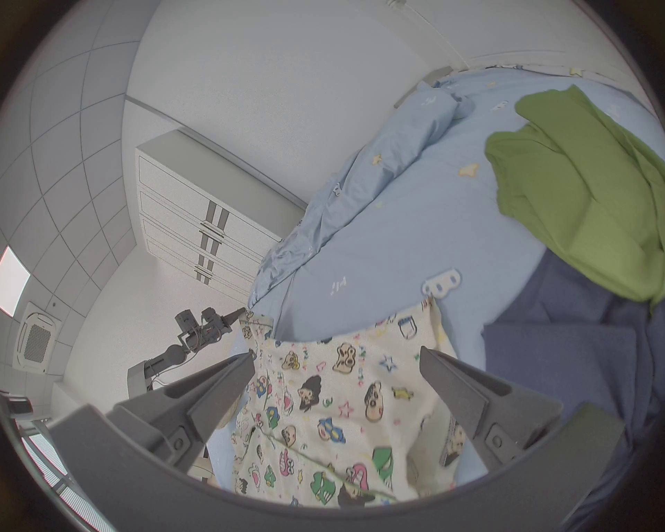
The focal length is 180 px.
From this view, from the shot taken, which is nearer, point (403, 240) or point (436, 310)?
point (436, 310)

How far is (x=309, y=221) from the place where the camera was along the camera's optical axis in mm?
716

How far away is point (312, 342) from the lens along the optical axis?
343 mm

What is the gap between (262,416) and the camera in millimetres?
329

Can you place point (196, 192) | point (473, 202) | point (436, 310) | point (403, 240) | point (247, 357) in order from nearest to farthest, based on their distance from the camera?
point (247, 357)
point (436, 310)
point (473, 202)
point (403, 240)
point (196, 192)

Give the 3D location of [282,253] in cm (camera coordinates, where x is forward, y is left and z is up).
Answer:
(80.6, 22.9, 5.8)

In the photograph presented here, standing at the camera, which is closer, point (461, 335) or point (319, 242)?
point (461, 335)

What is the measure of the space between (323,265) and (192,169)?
143.9 cm

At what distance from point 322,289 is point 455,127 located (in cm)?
51.4

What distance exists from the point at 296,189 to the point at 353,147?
2.131ft

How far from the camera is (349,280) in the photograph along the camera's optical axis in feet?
1.214

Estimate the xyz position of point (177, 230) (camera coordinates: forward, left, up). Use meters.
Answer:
(1.424, 1.539, 0.352)

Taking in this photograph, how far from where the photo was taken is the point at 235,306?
2364 millimetres

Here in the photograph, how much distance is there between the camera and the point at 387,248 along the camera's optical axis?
0.318 meters

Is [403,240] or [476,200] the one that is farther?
[403,240]

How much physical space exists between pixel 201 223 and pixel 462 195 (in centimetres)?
176.0

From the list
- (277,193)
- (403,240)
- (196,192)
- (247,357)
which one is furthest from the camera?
(277,193)

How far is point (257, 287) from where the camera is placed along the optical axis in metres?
1.040

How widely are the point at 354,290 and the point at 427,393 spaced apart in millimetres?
219

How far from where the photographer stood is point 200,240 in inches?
58.76

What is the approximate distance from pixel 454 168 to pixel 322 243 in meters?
0.433

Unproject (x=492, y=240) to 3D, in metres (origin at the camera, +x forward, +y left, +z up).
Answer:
(0.162, -0.183, 0.029)

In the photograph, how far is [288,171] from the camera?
4.809 ft
